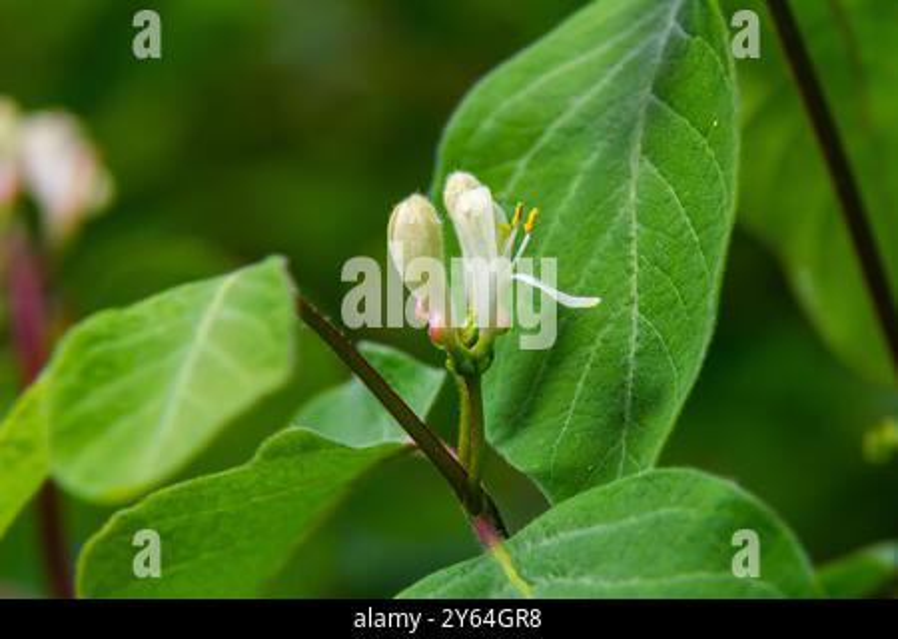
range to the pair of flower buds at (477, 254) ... 20.8 centimeters.
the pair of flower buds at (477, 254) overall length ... 1.6 centimeters.
